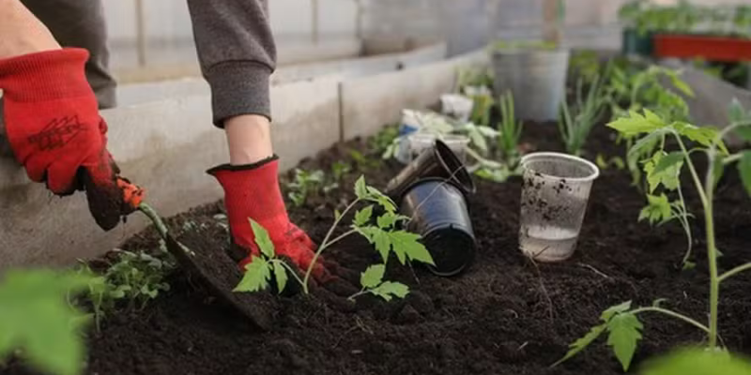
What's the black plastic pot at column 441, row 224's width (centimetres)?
6.4 cm
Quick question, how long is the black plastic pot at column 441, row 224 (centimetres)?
10.3 cm
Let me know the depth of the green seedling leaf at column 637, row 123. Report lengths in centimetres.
92.0 cm
